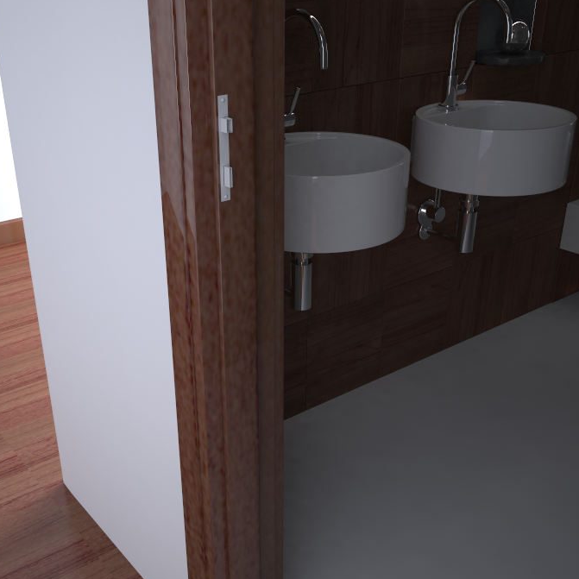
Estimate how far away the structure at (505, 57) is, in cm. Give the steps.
Edges: (475, 57), (543, 58)
Actual size ≈ 20.9 cm
Size in pixels = √((543 − 475)² + (58 − 57)²) = 68 px
Focal length ≈ 770 px
Depth = focal length × actual size / size in pixels = 770 × 20.9 / 68 = 236.7 cm
